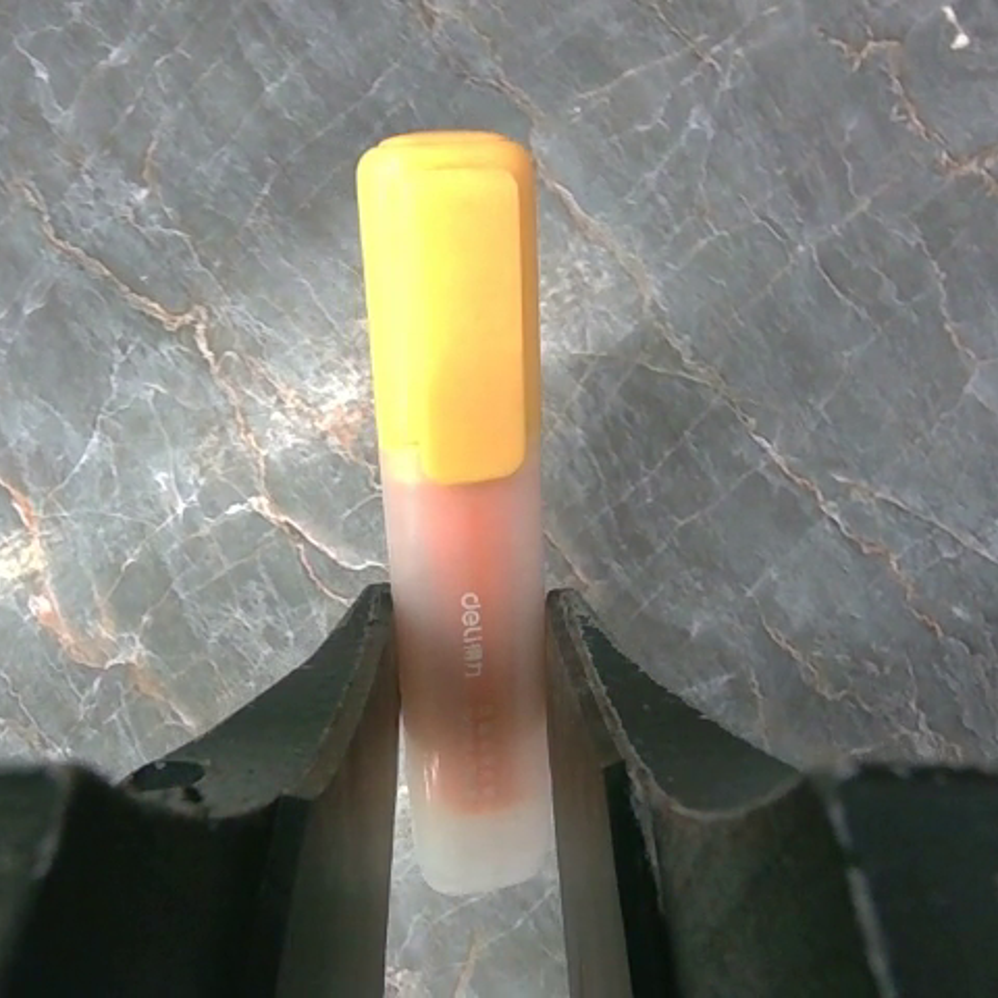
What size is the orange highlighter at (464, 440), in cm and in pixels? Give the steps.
Real size ~ 11.4 cm
Endpoints: (442, 131), (496, 886)
Size in pixels = sqrt((496 - 442)**2 + (886 - 131)**2) = 757 px
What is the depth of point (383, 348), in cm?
12.0
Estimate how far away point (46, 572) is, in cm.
22.6
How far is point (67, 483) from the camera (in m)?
0.22
